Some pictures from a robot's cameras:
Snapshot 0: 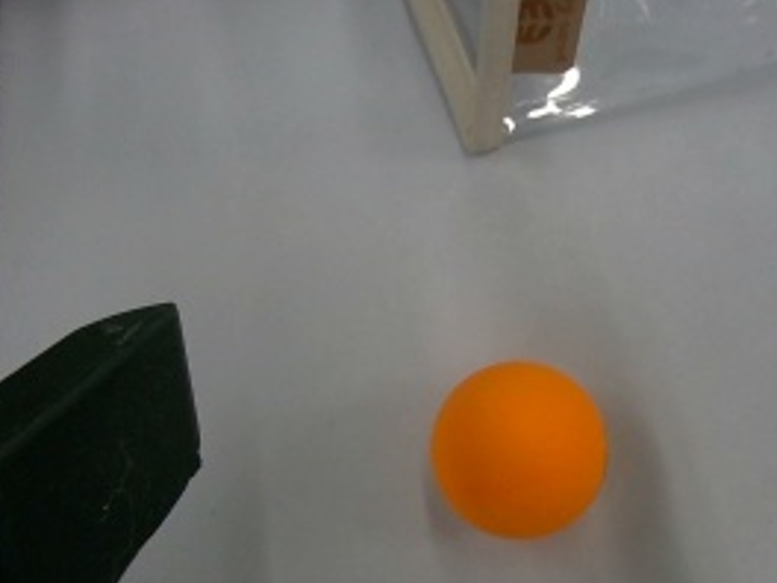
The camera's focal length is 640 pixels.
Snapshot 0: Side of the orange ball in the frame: right.
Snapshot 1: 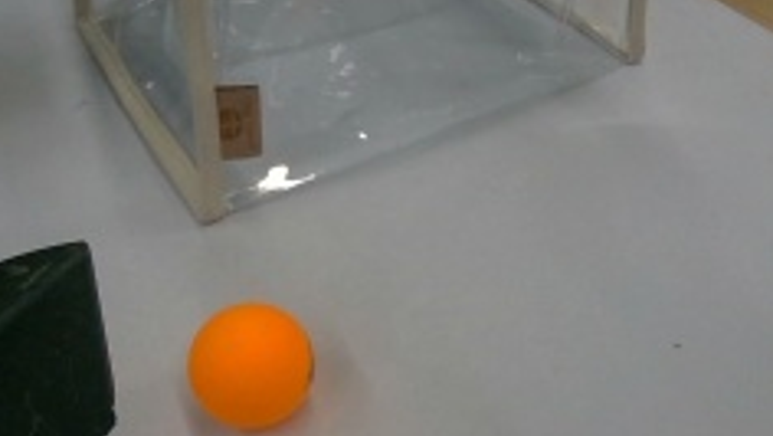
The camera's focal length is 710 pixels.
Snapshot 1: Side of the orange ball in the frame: left.
